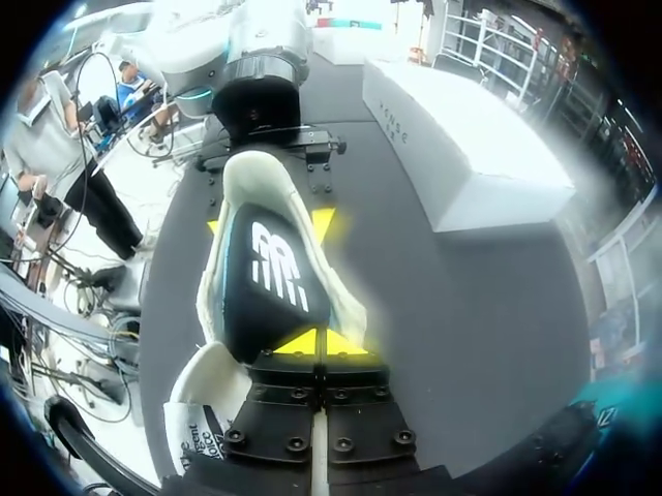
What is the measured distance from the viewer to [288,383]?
74mm

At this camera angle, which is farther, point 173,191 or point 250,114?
point 173,191

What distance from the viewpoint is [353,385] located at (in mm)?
75

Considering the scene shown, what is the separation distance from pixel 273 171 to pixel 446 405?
25.4 cm

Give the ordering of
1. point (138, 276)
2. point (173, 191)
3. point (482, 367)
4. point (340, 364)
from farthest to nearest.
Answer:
point (173, 191)
point (138, 276)
point (482, 367)
point (340, 364)

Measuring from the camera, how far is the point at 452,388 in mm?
155

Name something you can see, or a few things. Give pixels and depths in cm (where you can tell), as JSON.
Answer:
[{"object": "tongue", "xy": [197, 414]}, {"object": "dark insole", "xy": [275, 275], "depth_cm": 11.8}]

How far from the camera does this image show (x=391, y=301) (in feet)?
0.664

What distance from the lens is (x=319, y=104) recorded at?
0.396 metres

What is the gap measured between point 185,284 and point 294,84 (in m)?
0.234

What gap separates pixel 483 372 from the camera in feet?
0.515

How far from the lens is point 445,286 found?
0.206m

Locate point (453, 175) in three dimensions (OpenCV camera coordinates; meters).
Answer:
(0.127, -0.072, 0.178)

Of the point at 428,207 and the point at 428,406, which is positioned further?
the point at 428,207

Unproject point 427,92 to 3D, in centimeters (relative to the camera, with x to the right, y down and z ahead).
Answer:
(14.9, -22.5, 22.7)

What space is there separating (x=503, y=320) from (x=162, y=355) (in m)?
0.394

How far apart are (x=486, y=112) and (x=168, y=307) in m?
0.524

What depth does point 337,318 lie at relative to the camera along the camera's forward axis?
122 millimetres
